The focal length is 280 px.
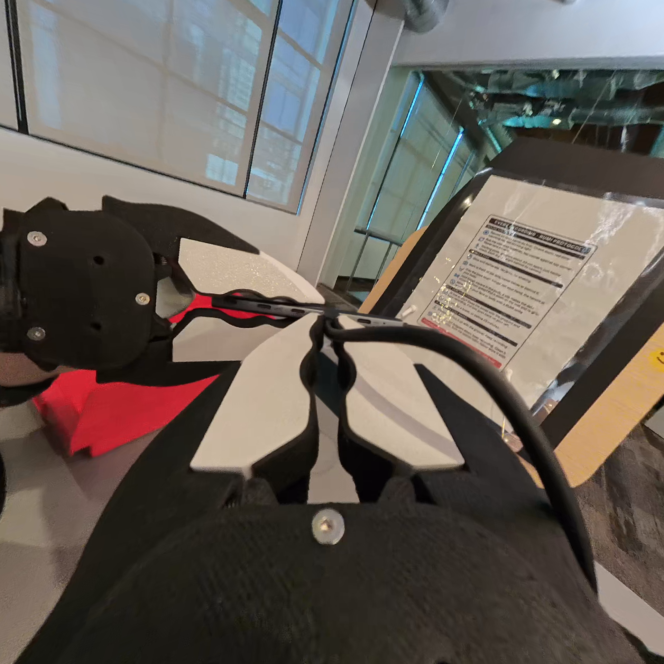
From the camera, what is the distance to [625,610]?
35.0 cm

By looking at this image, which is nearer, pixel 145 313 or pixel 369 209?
pixel 145 313

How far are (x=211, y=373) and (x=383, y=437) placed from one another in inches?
4.75

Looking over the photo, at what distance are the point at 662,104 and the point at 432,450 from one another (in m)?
4.689

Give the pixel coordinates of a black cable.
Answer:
(503,391)

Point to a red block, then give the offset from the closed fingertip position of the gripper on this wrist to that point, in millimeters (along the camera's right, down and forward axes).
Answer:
[118,413], offset (-215, 90, 138)

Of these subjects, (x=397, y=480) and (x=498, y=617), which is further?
(x=397, y=480)

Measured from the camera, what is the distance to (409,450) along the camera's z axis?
6.8 centimetres

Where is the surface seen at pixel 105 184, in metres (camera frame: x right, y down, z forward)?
(-1.717, -1.121, 2.113)

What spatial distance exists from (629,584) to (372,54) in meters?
4.297

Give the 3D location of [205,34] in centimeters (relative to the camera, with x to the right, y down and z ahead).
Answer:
(-96.1, -225.4, 211.2)

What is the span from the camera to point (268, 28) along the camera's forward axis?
92.35 inches

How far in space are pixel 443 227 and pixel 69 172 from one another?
8.875 feet

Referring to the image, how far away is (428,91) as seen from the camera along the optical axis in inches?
150.65

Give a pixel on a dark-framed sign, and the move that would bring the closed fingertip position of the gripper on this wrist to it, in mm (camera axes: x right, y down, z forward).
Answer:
(503, 287), offset (223, -51, 215)

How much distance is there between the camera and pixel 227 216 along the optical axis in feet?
9.334

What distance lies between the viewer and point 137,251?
132 mm

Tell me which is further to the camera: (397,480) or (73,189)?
(73,189)

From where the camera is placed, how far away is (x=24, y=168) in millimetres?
1812

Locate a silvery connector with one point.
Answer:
[377,320]

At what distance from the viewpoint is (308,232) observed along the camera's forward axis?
3.603 meters
